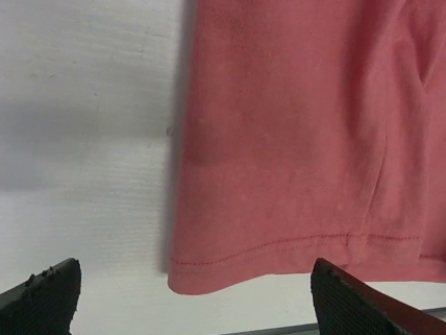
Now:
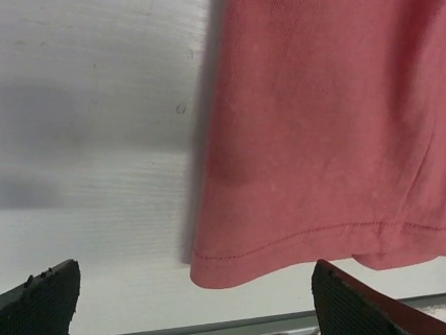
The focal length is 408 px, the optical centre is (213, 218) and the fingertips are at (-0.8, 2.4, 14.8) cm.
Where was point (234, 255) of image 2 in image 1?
[208, 261]
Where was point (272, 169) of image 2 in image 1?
[241, 180]
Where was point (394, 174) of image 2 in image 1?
[355, 188]
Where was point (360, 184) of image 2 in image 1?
[324, 197]
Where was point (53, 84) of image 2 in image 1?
[59, 110]
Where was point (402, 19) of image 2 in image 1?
[350, 47]
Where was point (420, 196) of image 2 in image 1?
[381, 207]
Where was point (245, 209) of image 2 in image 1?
[216, 216]
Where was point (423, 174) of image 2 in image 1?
[381, 186]
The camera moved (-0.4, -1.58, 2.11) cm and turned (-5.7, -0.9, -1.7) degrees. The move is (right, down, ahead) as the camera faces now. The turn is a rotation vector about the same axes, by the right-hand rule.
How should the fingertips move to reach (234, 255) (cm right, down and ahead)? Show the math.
Match in image 1: (208, 261)
Lens distortion: small
Without the rotation = (208, 261) rotated by (5.7, 0.9, 1.7) degrees = (214, 220)
Parallax in y = 220 − 255 = -35 px
Pixels from centre = 220 − 218 = 2 px
Depth = (focal length × move down − pixels from centre × move ahead) ÷ parallax = (408 × (-1.58) − 2 × 2.11) ÷ (-35) = (-644.64 − 4.22) ÷ (-35) = -648.86 ÷ (-35) = 18.5 cm
Right of the camera = (x − centre x) × depth ÷ focal length = (234 − 213) × 18.5 ÷ 408 = 1.0 cm
Down from the camera = (y − centre y) × depth ÷ focal length = (255 − 218) × 18.5 ÷ 408 = 1.7 cm
Offset = (right, down, depth) − fingertips = (1.0, 1.7, 18.5) − (-0.8, 2.4, 14.8) = (1.8, -0.7, 3.7) cm
Between the fingers? no
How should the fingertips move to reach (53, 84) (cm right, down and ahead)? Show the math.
Match in image 1: (59, 110)
Lens distortion: small
Without the rotation = (59, 110) rotated by (5.7, 0.9, 1.7) degrees = (65, 61)
Parallax in y = 61 − 84 = -23 px
Pixels from centre = 61 − 218 = -157 px
Depth = (focal length × move down − pixels from centre × move ahead) ÷ parallax = (408 × (-1.58) − (-157) × 2.11) ÷ (-23) = (-644.64 − (-331.27)) ÷ (-23) = -313.37 ÷ (-23) = 13.6 cm
Right of the camera = (x − centre x) × depth ÷ focal length = (53 − 213) × 13.6 ÷ 408 = -5.3 cm
Down from the camera = (y − centre y) × depth ÷ focal length = (84 − 218) × 13.6 ÷ 408 = -4.5 cm
Offset = (right, down, depth) − fingertips = (-5.3, -4.5, 13.6) − (-0.8, 2.4, 14.8) = (-4.5, -6.9, -1.2) cm
Between the fingers? no
